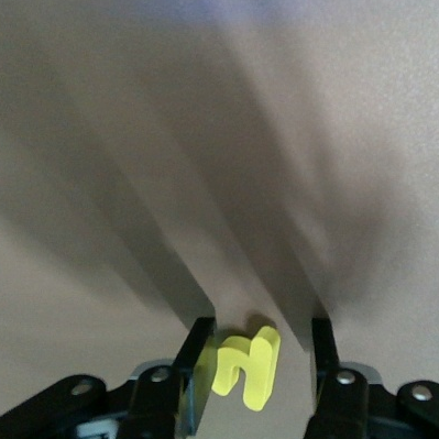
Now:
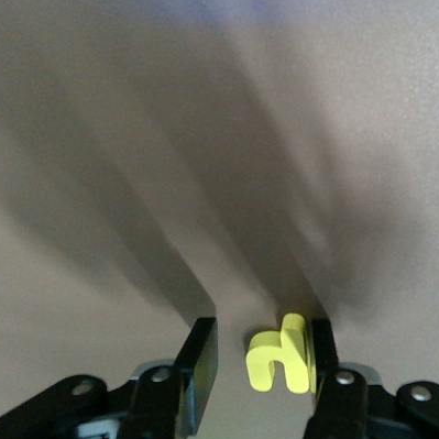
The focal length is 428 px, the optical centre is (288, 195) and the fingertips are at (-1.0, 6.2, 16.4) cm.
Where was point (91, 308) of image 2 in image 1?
[85, 309]
